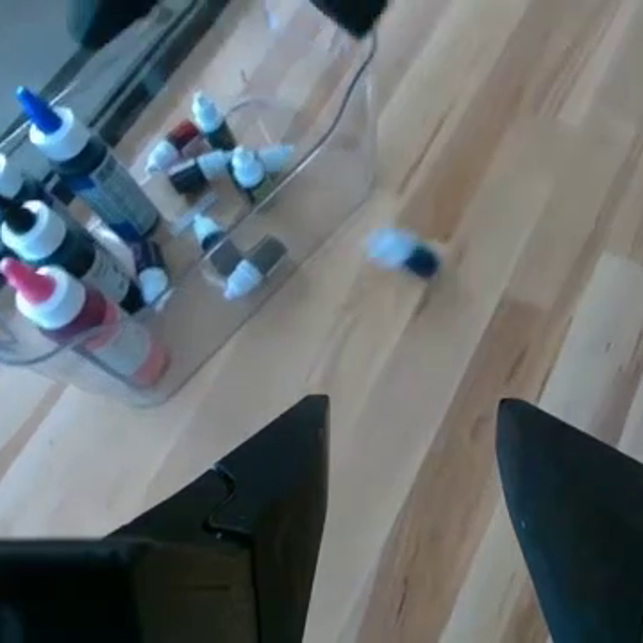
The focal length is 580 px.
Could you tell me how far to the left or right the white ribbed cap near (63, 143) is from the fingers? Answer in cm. 18.2 centimeters to the left
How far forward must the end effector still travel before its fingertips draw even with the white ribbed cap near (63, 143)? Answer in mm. ~239 millimeters
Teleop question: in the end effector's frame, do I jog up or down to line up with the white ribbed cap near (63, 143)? up
